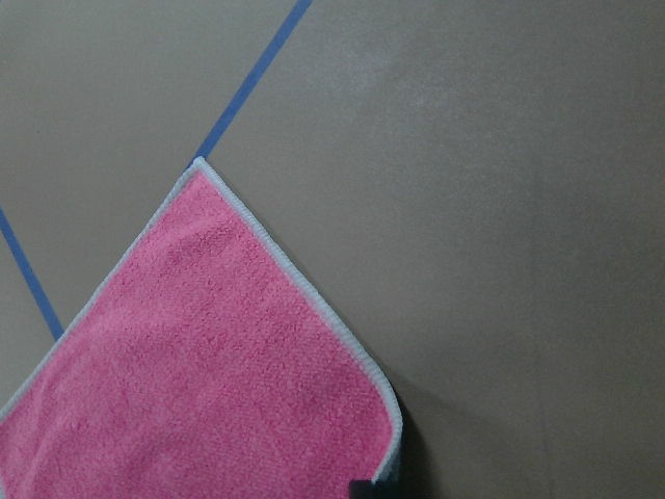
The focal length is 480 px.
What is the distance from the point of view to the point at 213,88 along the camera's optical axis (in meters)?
0.296

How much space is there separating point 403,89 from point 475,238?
3.21 inches

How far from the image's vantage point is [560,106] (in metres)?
0.187

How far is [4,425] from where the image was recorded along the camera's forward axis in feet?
1.047

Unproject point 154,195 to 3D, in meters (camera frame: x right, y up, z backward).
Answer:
(-0.112, 0.033, -0.301)

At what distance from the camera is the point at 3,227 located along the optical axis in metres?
0.391

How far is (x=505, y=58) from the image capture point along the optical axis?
8.00 inches

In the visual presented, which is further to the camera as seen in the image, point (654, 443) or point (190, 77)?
point (190, 77)

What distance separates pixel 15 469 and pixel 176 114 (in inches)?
9.76

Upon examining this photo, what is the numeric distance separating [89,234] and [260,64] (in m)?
0.165

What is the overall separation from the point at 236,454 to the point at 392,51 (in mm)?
205

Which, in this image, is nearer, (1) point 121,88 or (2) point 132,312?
(2) point 132,312

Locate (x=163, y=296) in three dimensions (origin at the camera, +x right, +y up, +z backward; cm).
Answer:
(-9.5, -2.7, -26.9)

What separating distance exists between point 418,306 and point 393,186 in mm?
56

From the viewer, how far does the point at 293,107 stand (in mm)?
258

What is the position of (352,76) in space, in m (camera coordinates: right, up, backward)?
(0.010, 0.087, -0.243)

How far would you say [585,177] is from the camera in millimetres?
177

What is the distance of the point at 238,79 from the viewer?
28.6 centimetres

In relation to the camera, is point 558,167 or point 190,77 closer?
point 558,167

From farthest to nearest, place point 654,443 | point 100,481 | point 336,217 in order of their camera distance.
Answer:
1. point 100,481
2. point 336,217
3. point 654,443

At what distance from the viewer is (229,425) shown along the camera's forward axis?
22.5cm

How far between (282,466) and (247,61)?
0.727 feet

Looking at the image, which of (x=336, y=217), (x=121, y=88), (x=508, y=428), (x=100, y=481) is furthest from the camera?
(x=121, y=88)
